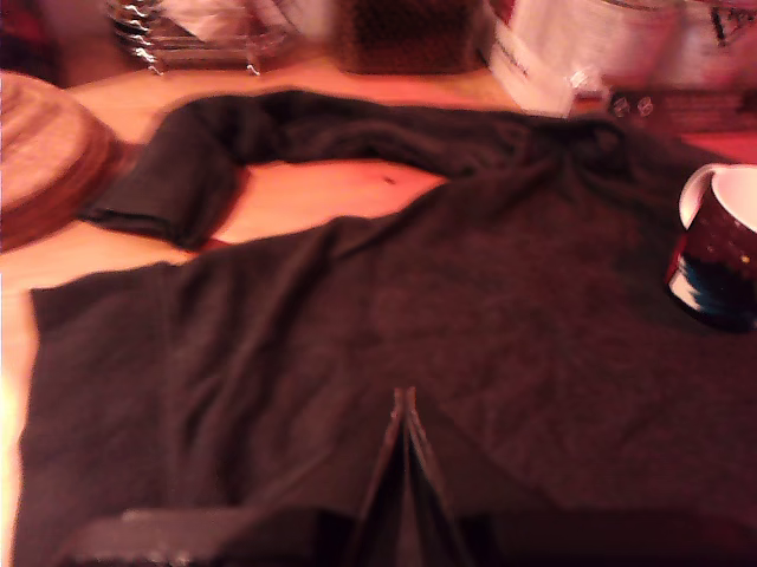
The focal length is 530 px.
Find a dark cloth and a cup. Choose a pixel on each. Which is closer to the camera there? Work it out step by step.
Dark cloth: pixel (195, 384), depth ≈ 26.4 cm
Cup: pixel (711, 278), depth ≈ 33.2 cm
Comparison: 26.4 < 33.2
Closer to the camera: dark cloth
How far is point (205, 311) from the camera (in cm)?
29.3
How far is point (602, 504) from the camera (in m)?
0.256
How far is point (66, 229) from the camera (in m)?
0.339
